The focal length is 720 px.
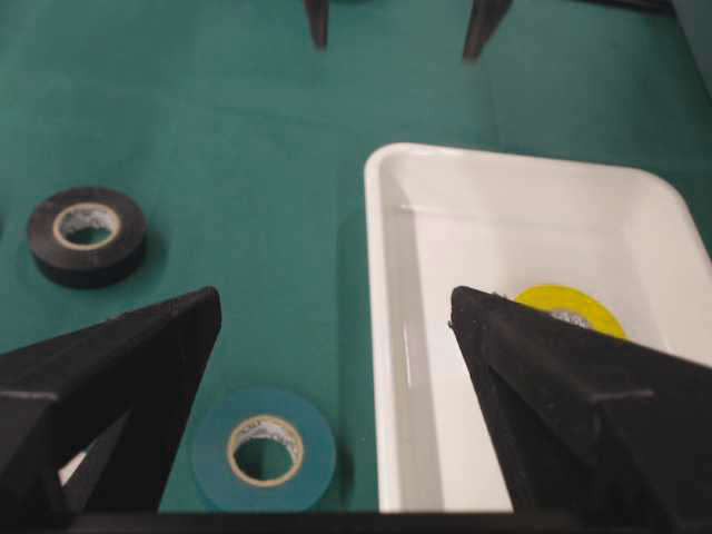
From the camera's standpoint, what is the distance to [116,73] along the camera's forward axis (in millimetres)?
530

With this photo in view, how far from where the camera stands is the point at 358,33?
61.9 cm

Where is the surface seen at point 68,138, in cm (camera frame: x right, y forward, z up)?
(-18.8, 47.9, 9.2)

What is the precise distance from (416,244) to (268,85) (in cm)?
18.3

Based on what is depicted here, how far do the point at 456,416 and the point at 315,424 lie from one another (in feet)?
0.271

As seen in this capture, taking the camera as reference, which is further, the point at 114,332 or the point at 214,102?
the point at 214,102

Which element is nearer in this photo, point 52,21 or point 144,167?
point 144,167

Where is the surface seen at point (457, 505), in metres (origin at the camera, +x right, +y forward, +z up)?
(0.054, 0.365, -0.116)

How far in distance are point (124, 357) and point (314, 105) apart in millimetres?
463

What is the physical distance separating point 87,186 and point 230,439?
0.612ft

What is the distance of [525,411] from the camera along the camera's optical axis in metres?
0.126

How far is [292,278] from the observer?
43.8 cm

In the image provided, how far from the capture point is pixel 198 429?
0.350 meters

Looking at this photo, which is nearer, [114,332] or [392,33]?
[114,332]

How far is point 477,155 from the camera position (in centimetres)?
47.1

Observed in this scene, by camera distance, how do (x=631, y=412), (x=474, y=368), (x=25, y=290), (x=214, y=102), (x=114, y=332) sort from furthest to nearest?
(x=214, y=102)
(x=25, y=290)
(x=474, y=368)
(x=114, y=332)
(x=631, y=412)

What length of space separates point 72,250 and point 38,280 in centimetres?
2.7

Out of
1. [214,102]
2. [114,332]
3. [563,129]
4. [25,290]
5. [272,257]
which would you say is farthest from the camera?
[563,129]

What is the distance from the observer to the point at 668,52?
69.3 centimetres

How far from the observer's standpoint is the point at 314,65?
58.0cm

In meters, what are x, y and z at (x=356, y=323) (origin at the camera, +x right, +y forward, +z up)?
(0.003, 0.426, -0.027)

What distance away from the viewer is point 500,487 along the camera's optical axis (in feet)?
1.230

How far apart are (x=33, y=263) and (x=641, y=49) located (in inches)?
22.62
